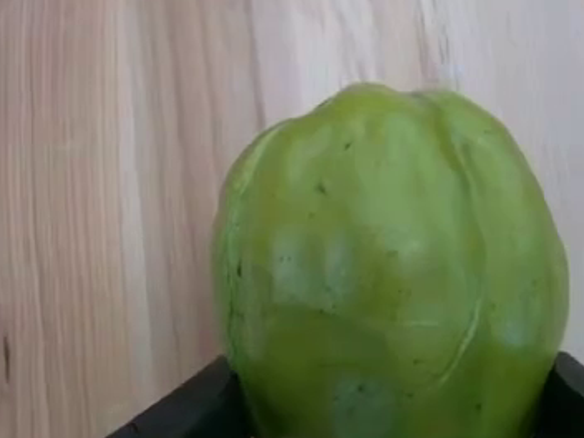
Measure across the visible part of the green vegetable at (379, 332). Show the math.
Physical size ≈ 6.0 cm
Edge pixels: (223, 332), (563, 332)
Apparent size = 563 - 223 = 340 px
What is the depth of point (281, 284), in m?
0.08
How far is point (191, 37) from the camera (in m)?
0.14
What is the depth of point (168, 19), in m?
0.14
